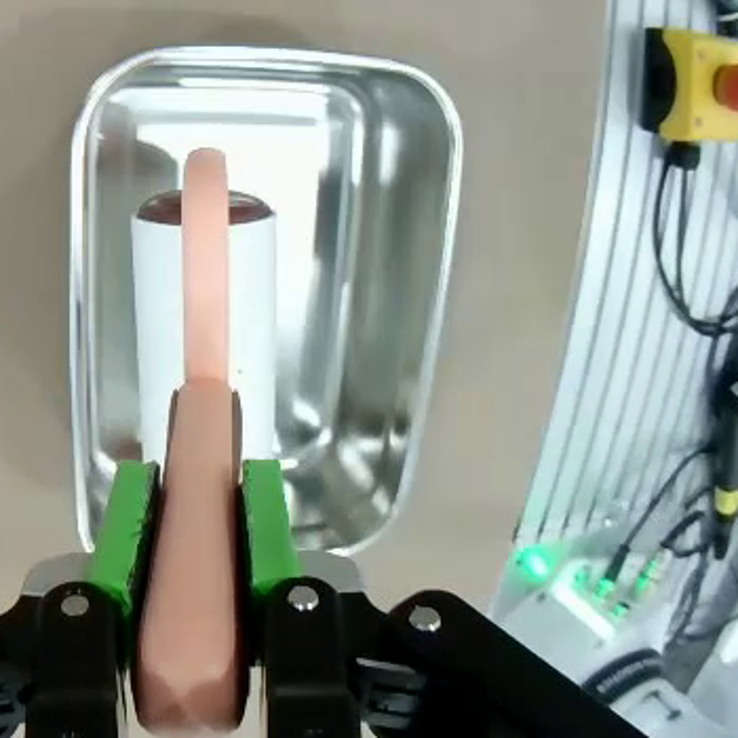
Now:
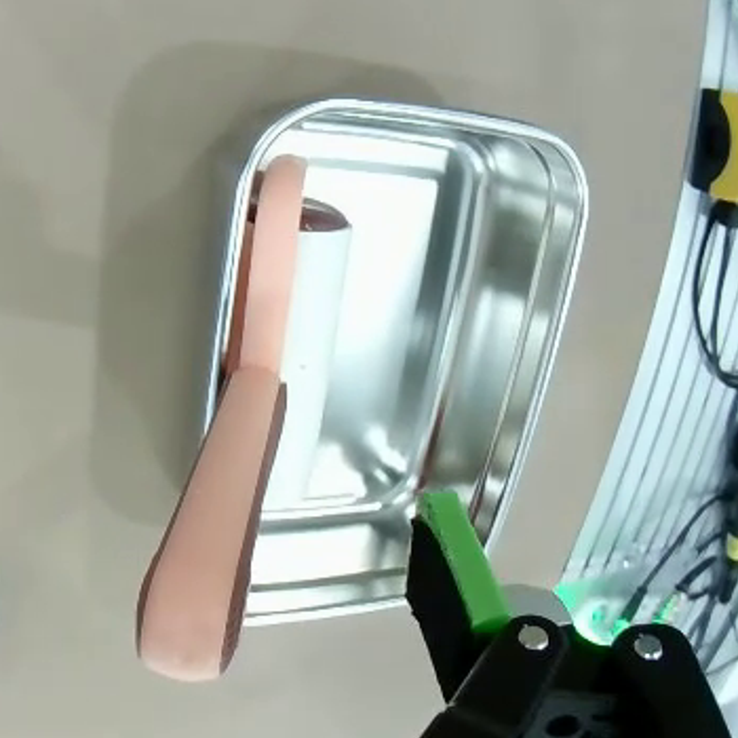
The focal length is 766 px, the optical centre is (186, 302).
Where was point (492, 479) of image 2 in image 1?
[395, 435]
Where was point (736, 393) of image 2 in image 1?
[712, 341]
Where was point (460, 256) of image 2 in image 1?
[348, 205]
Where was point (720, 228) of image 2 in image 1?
[676, 171]
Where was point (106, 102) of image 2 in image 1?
out of view
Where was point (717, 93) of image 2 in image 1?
[661, 32]
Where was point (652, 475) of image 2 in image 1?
[627, 429]
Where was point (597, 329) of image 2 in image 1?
[519, 275]
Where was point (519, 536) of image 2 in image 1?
[459, 494]
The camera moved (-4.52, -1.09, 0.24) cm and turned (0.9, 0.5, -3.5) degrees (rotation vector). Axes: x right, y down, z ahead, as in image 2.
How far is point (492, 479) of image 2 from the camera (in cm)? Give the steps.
Match in image 1: (395, 435)
Lens distortion: too large to triangulate
Depth ~ 27.8 cm
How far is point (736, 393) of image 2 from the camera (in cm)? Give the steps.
Match in image 1: (712, 341)
Lens distortion: too large to triangulate
Depth ~ 59.3 cm
